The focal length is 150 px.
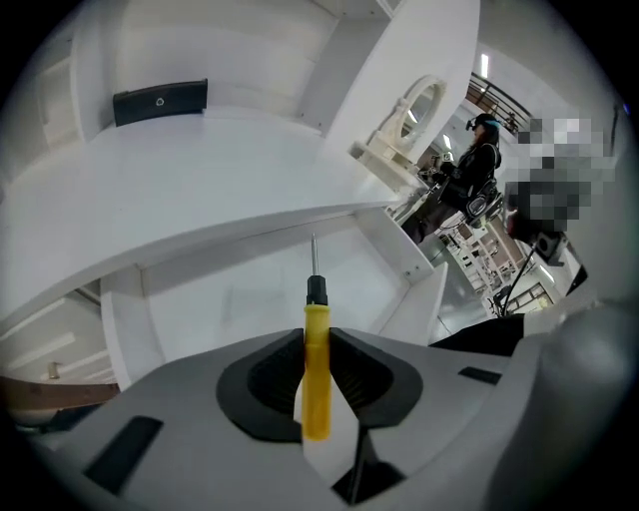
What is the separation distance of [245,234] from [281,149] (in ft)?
0.571

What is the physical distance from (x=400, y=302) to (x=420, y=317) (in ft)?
0.409

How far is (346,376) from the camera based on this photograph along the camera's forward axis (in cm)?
7.7

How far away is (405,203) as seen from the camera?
1110 mm

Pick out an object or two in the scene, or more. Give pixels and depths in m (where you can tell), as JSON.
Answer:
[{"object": "person", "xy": [478, 161]}, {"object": "open white drawer", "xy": [230, 298], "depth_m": 0.193}, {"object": "screwdriver", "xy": [317, 365], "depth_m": 0.097}]

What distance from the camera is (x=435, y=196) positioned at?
1.017m

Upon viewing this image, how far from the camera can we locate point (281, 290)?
0.233 m

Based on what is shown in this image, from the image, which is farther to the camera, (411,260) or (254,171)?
(411,260)

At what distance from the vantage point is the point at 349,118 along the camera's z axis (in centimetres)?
66.5

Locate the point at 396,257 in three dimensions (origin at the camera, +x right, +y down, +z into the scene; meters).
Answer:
(0.225, 0.007, 0.404)

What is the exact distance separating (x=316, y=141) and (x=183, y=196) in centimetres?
41.6

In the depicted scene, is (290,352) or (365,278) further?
(365,278)

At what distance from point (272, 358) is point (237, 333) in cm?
14.8

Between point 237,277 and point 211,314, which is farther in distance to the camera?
point 237,277

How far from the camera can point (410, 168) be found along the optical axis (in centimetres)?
125.3

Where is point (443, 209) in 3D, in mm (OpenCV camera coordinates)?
(1009, -375, 980)

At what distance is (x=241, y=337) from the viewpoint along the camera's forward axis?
0.172 meters

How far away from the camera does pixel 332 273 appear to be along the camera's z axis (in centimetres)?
29.9
